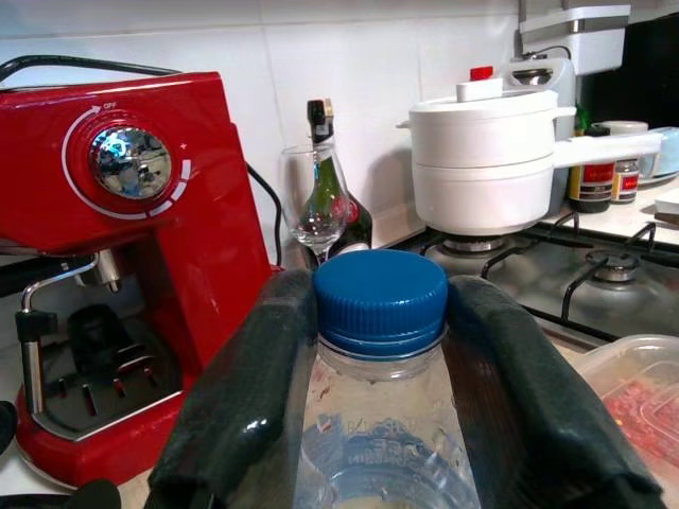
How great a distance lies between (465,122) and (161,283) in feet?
1.25

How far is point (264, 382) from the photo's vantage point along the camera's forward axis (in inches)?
2.37

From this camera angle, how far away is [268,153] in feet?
1.91

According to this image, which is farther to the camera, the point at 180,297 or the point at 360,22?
the point at 360,22

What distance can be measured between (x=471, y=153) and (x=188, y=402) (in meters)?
0.52

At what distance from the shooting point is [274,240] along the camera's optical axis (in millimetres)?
560

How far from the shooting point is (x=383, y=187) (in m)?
0.73

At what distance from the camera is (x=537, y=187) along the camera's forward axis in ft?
1.80

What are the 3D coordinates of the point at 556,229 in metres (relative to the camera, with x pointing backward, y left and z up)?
(-0.623, -0.312, 0.040)

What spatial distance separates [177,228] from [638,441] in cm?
32.2

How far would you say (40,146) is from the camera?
251mm

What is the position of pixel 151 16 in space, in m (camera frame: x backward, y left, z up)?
(-0.462, 0.207, 0.261)

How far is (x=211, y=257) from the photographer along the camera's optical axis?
1.107 ft

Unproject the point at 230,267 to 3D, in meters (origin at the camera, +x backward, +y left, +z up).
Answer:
(-0.350, 0.091, -0.009)

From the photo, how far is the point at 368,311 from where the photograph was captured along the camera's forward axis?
85mm

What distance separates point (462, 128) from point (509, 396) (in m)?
0.50

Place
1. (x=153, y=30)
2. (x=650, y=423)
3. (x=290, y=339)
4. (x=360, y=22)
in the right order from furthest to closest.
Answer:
(x=360, y=22) > (x=153, y=30) > (x=650, y=423) > (x=290, y=339)

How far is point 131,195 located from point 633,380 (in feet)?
1.16

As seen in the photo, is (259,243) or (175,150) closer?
(175,150)

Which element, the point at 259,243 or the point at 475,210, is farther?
the point at 475,210

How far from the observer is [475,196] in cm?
54.3

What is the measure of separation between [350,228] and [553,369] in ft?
1.57

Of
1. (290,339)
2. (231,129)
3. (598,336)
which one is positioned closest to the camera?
(290,339)
